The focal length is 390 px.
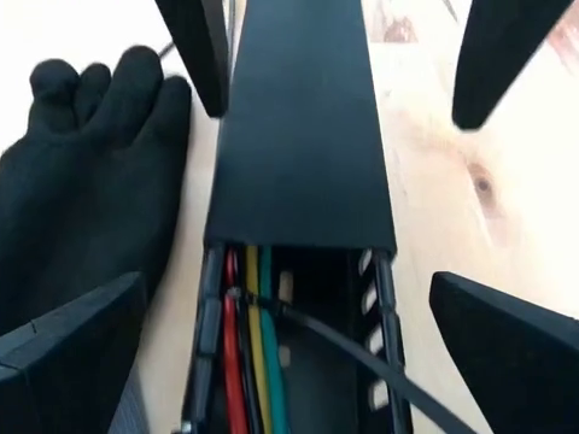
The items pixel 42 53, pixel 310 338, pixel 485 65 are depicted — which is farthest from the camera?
pixel 42 53

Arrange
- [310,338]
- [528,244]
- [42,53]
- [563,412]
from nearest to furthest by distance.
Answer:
[563,412], [310,338], [528,244], [42,53]

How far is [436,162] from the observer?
184 mm

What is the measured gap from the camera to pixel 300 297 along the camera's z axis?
12.4cm

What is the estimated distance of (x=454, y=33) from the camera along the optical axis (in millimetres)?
247

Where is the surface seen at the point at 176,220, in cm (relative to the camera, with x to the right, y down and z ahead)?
(-4.6, 0.1, 15.6)

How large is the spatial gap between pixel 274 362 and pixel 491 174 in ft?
0.44

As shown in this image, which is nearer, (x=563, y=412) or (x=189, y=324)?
(x=563, y=412)

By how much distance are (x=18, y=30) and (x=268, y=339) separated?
0.814 ft

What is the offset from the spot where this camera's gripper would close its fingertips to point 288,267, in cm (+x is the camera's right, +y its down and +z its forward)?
(-0.2, -0.4, 1.8)

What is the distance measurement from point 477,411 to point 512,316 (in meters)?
0.06

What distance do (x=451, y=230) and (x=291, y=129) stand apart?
0.278 ft

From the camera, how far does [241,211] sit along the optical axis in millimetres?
103

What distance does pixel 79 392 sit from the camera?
0.229 ft

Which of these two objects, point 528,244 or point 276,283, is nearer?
point 276,283

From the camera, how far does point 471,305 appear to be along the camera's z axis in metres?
0.09

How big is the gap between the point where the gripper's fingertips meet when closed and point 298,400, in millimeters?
34

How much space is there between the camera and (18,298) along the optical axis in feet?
0.39

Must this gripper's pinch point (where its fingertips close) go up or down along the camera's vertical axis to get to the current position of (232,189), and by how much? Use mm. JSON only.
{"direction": "up", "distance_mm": 28}

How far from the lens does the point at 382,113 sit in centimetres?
20.1

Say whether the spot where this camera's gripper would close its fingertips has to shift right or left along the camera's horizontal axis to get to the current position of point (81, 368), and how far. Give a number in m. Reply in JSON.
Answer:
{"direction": "left", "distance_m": 0.041}

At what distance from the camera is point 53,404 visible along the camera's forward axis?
62 mm

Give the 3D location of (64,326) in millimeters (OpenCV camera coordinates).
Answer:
(-40, 20, 66)

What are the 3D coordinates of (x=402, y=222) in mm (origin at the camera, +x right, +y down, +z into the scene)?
(46, 2, 164)

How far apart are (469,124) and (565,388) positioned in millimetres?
63

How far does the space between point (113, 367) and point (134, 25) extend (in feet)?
0.73

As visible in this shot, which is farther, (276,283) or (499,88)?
(276,283)
